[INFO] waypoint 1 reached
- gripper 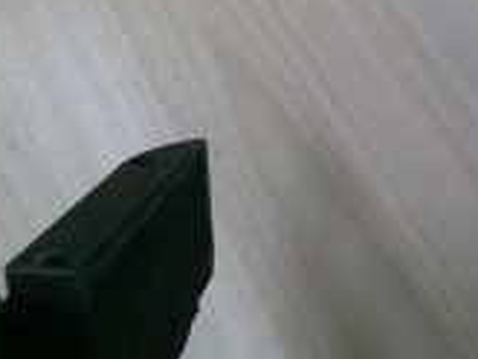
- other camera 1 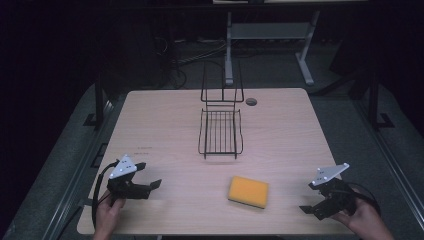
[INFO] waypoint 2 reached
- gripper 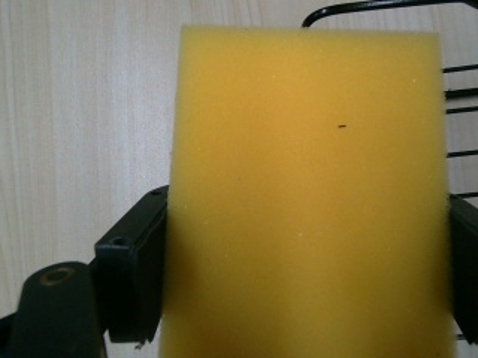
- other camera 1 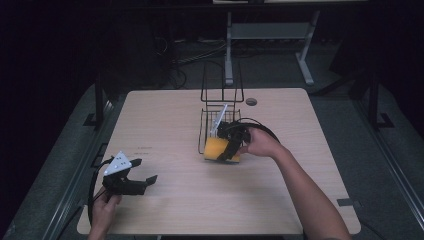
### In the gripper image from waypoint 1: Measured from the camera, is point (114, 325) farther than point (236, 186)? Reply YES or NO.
NO.

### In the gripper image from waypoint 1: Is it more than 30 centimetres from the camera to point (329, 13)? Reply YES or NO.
NO.

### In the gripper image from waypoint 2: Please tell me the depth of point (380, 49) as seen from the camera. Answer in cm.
~7.7 centimetres.

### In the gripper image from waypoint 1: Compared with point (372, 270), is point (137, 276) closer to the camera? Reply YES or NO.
YES.

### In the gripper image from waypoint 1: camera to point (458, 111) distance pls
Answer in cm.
~13.0 centimetres.

